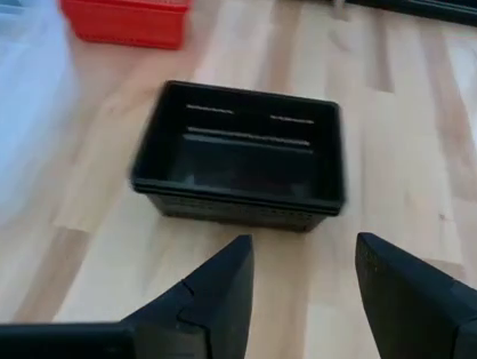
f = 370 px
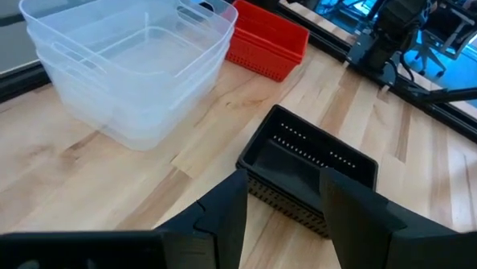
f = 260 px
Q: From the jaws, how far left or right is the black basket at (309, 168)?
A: The left/right gap between the gripper fingers and the black basket at (309, 168) measures 6.0 centimetres right.
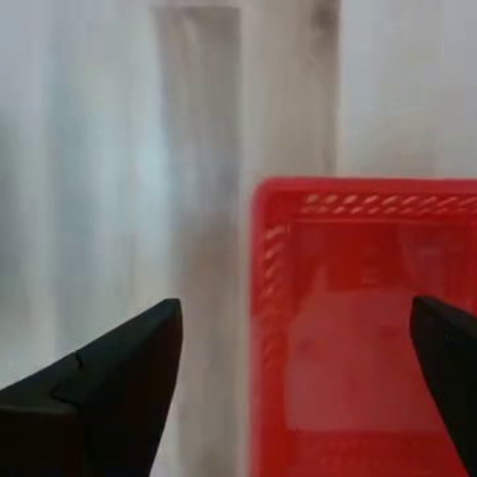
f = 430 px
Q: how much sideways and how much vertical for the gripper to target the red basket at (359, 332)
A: Lining up the fingers on the red basket at (359, 332) means moving them 3.8 centimetres right and 5.4 centimetres down.
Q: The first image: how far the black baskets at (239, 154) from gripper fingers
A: The distance separating the black baskets at (239, 154) from the fingertips is 26.0 centimetres.
